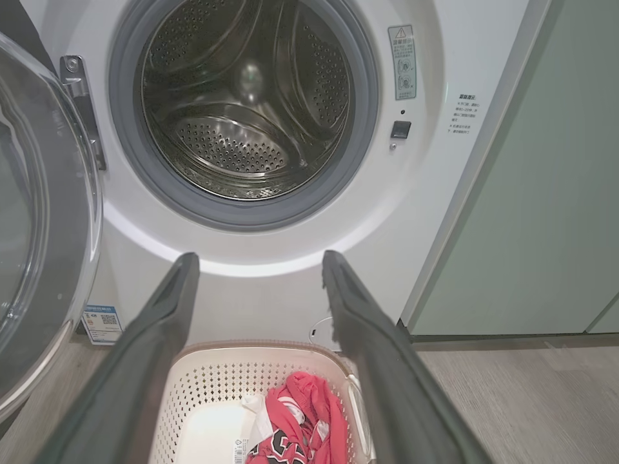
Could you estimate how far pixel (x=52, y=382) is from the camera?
The distance from the camera to pixel (x=52, y=382) comes out to 22.4 inches.
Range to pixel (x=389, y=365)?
From where the picture was taken, pixel (x=389, y=365) is about 2.8 inches away.
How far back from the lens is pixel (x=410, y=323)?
The camera sees pixel (x=410, y=323) at a depth of 26.7 inches.
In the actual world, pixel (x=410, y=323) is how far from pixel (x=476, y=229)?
The Euclidean distance from pixel (x=410, y=323) to pixel (x=476, y=229) measures 9.7 inches.
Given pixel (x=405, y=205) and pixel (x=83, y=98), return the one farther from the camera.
Of pixel (x=405, y=205) and pixel (x=83, y=98), the one farther from the camera is pixel (x=405, y=205).
